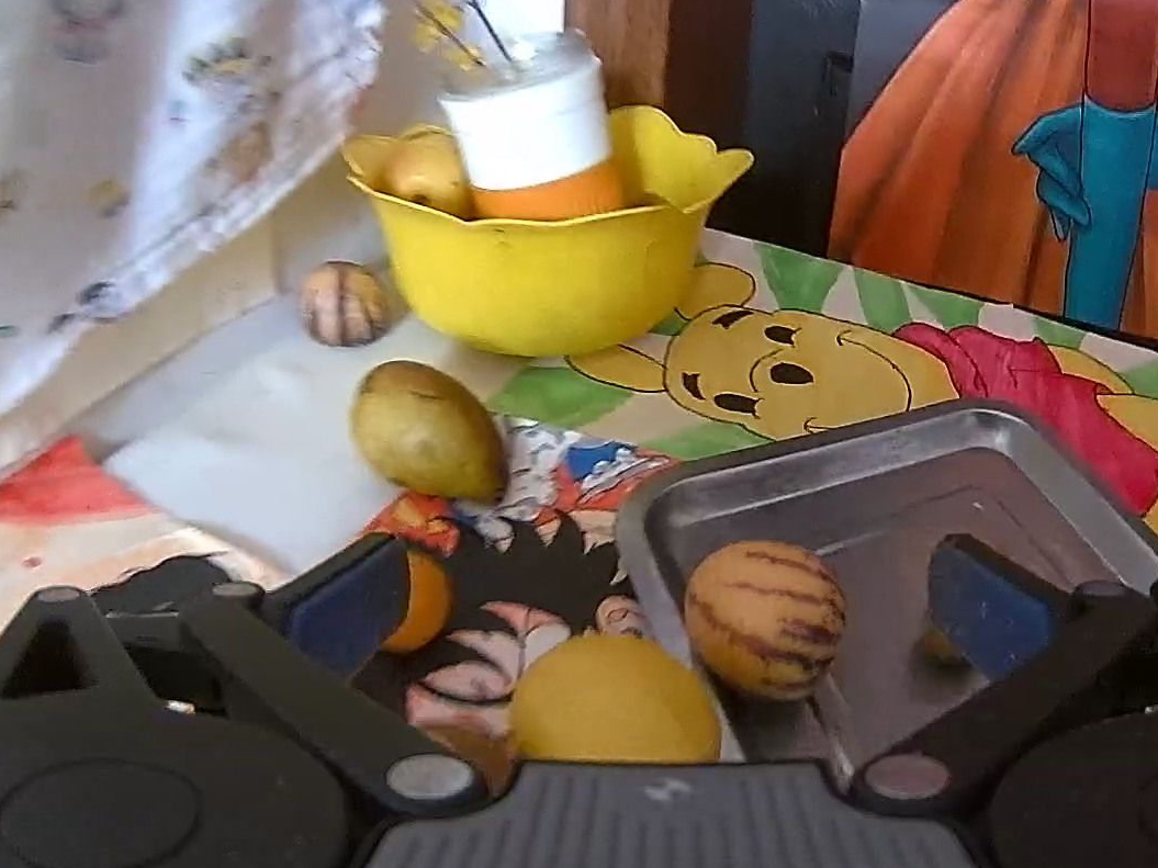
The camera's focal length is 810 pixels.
If this photo were flipped top-to-bottom, on which side would the striped fruit @ (347, 302) appear, right or left?
Left.

Does hugging the right side of the frame give more or less clearance from the striped fruit @ (347, 302) than hugging the left side?
More.

Suppose the orange-and-white bottle @ (537, 130) is rotated so it points at the striped melon. Does it then point left or right in the camera's view?
Right.

If x-coordinates increased from the right edge toward the left edge, would the orange-and-white bottle @ (537, 130) have a higher x-coordinate than the striped melon?
Yes.

To tow the green-yellow pear farther from the round yellow fruit @ (614, 700), which way should the robot drag it, right or left?
Left.

If the image is rotated 180 degrees, which side of the green-yellow pear does the round yellow fruit @ (614, 700) end up on: right or left?
Left.

